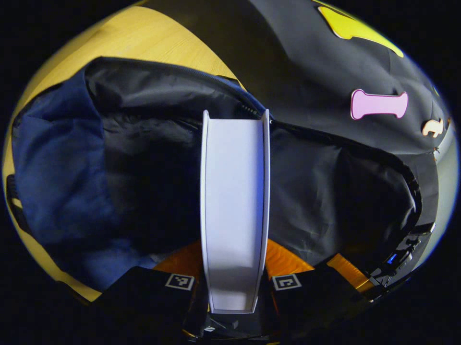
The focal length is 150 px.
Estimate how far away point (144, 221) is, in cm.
14.3
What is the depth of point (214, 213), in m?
0.090
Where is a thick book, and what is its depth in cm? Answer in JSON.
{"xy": [234, 191], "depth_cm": 9.2}
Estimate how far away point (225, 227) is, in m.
0.090
